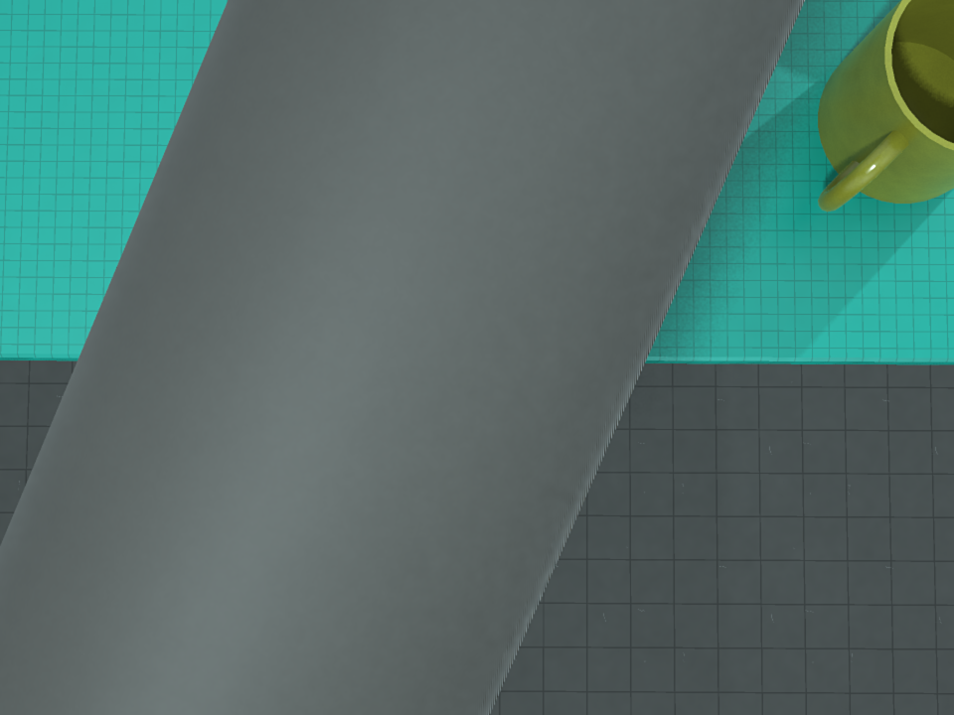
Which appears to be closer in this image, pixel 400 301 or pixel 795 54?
pixel 400 301

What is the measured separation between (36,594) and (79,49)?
539 millimetres

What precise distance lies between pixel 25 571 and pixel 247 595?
0.037m

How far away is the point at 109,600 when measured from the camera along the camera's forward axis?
0.157 metres

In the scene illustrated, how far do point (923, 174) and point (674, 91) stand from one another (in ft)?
1.495

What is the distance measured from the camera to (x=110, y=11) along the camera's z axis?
25.22 inches

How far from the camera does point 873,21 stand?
2.097ft

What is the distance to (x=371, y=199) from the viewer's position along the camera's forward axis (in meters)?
0.151

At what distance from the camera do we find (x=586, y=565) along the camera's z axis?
1.539m

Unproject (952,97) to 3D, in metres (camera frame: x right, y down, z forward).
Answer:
(0.254, -0.139, 0.632)

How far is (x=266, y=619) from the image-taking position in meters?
0.154

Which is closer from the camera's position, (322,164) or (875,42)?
(322,164)

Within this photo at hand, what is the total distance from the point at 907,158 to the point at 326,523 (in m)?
0.478

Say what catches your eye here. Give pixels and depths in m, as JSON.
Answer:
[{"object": "mug", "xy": [882, 116], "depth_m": 0.549}]

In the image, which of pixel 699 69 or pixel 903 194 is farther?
pixel 903 194

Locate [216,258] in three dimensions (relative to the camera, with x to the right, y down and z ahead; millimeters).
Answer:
(-35, -13, 157)

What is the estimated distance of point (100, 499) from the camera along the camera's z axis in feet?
0.524

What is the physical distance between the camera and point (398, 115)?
151 mm
